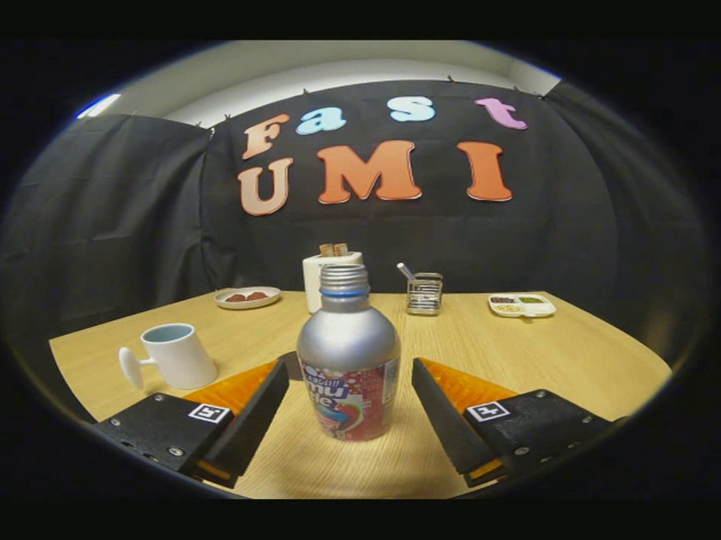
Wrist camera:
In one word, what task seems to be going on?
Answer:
Grasping
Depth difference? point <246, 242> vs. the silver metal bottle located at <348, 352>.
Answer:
0.84 m
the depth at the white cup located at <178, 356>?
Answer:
0.22 m
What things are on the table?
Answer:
Bottle, mug, toaster, plate, wire rack, divided dish
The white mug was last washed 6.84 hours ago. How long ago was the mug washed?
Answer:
6.84 hours ago
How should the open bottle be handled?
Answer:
Grip gently and keep upright
